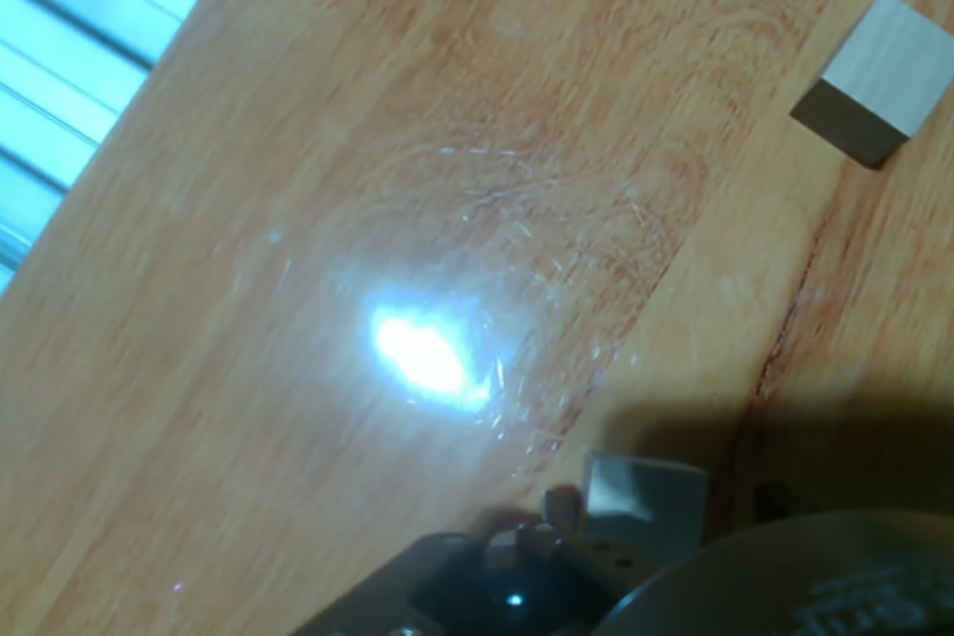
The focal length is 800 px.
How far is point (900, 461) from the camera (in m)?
0.236
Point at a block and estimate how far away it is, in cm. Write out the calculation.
Location: (875, 94)
Endpoints: (838, 52), (927, 115)
Span in pixels = √((927 - 838)² + (115 - 52)²) = 109 px
Physical span ≈ 2.9 cm
Depth = focal length · physical span / span in pixels = 800 · 2.9 / 109 = 21.3 cm
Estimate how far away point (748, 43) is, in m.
0.244
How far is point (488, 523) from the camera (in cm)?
23.5
